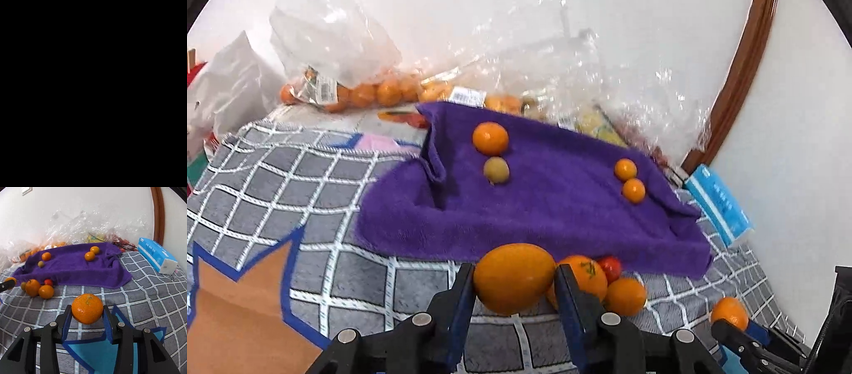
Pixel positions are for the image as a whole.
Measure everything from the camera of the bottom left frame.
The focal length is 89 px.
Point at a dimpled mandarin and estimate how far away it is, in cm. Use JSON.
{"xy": [87, 308], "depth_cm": 10.0}
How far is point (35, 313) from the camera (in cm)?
15.7
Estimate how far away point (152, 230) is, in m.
0.365
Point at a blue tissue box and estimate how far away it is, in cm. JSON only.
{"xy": [156, 257], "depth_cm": 19.5}
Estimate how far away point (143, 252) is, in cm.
26.2
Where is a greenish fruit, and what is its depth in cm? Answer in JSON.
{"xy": [41, 264], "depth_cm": 28.9}
